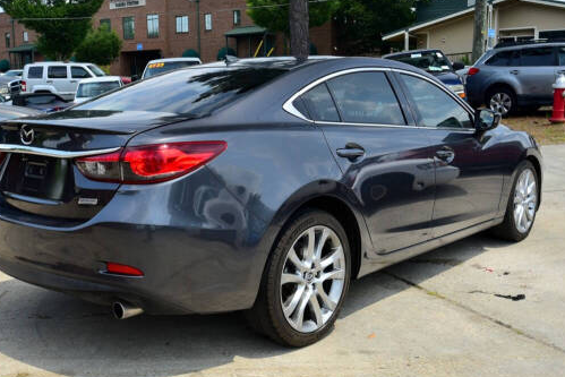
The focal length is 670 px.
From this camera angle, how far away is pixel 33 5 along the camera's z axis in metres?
41.1

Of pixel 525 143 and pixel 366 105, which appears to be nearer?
pixel 366 105

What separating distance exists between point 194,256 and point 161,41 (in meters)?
57.5

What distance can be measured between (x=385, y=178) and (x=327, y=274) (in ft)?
2.43

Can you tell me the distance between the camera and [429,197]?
14.8 ft

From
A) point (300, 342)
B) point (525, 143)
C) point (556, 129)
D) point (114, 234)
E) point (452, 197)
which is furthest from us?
point (556, 129)

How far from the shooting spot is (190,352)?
361cm

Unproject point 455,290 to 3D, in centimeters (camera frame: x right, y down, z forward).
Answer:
(122, 72, 473)

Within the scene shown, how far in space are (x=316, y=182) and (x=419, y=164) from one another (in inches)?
44.2

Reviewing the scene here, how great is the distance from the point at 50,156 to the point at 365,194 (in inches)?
70.1

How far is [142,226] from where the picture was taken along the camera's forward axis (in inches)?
119

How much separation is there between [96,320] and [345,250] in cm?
159

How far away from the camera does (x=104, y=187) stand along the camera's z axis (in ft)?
10.2

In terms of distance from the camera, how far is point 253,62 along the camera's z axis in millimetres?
4466

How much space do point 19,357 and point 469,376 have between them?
234 cm

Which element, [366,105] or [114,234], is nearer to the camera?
[114,234]

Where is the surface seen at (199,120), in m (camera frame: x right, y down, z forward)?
(-0.42, -0.34, 3.35)

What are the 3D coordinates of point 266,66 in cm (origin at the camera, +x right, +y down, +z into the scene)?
(-10, -78, 422)

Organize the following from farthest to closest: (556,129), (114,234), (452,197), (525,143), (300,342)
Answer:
(556,129) > (525,143) > (452,197) > (300,342) > (114,234)

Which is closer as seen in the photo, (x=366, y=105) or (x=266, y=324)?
(x=266, y=324)

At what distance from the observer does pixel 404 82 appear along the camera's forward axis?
4.69m

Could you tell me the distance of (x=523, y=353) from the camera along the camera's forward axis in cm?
365

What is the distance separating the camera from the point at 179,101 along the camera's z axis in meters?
3.75
